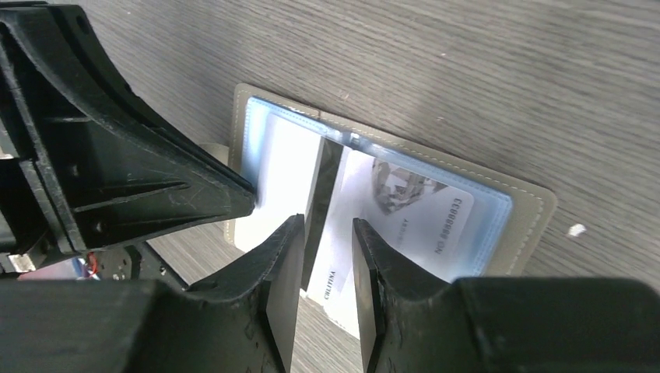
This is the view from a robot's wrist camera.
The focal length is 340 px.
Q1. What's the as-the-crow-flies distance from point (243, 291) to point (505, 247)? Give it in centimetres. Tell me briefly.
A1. The distance of point (243, 291) from point (505, 247) is about 10.2 centimetres.

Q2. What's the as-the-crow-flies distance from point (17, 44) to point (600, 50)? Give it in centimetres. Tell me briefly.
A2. The distance of point (17, 44) from point (600, 50) is about 19.0 centimetres.

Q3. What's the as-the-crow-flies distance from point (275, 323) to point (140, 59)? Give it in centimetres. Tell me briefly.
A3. The distance of point (275, 323) from point (140, 59) is about 23.3 centimetres.

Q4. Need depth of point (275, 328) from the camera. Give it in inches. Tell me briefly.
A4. From the lens, point (275, 328) is about 3.3 inches away.

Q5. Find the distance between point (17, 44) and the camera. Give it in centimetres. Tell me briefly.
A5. Point (17, 44) is at a depth of 11.5 centimetres.

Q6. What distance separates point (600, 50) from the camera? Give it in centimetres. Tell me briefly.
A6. From where the picture was taken, point (600, 50) is about 10.0 centimetres away.

